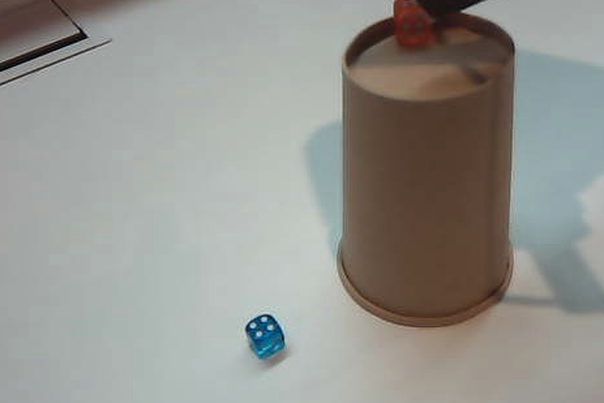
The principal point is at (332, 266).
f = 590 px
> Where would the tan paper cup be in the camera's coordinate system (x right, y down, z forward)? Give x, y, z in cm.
(3.1, -0.5, 20.1)
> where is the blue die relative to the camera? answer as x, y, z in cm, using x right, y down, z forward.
(-2.5, 2.5, 21.8)
